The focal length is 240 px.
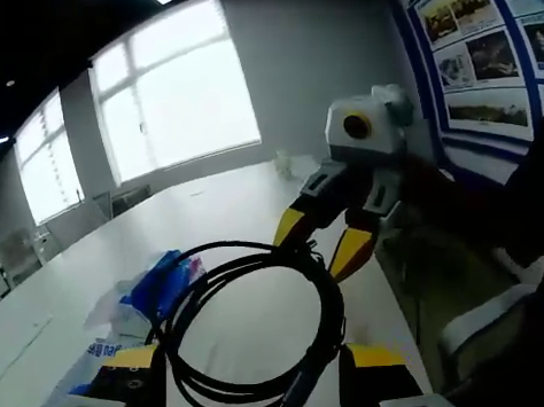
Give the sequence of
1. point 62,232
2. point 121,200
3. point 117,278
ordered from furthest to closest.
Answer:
1. point 121,200
2. point 62,232
3. point 117,278

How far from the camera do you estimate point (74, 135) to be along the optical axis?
2.324m

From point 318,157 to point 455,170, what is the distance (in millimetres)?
1191

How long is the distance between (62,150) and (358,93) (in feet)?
12.157

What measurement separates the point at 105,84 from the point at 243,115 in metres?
1.854

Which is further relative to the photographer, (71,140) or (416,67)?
(71,140)

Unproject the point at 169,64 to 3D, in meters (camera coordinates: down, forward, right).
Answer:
(-1.472, 2.049, -1.019)

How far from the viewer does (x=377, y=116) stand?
19.4cm

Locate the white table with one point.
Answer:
[33, 334]

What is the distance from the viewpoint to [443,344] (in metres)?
0.304

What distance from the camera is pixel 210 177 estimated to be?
1.597 meters

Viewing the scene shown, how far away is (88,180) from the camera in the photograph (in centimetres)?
247.0

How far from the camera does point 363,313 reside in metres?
0.208

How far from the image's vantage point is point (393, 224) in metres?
0.186

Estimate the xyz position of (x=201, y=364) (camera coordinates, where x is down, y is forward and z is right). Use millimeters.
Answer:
(149, 184, -66)

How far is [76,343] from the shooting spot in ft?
0.715

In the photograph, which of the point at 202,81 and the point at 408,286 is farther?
the point at 202,81

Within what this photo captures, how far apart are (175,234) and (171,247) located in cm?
8.9
